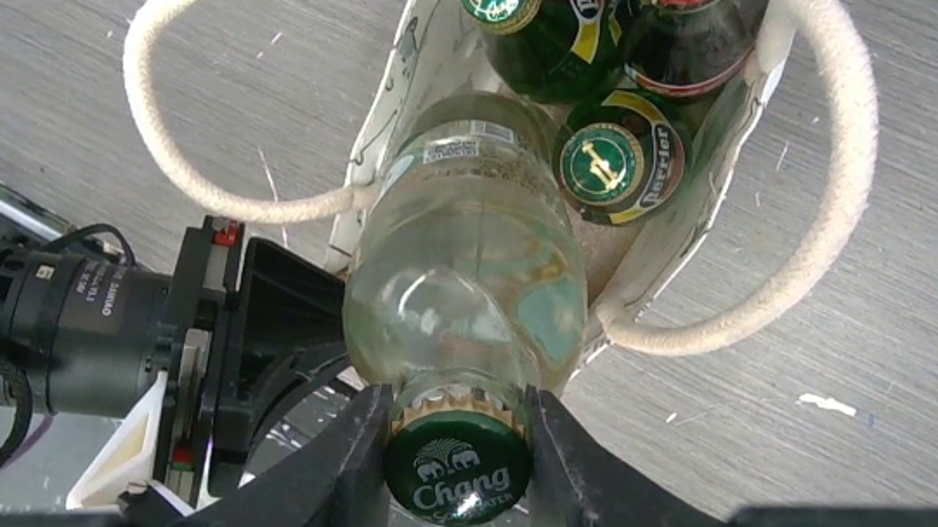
**How wide is the green cap @ (460, 453) from the gripper's point of view?**
around 2.1 cm

**The bottle @ (467, 305) vs the bag @ (436, 59), which is nearer the lens?**
the bottle

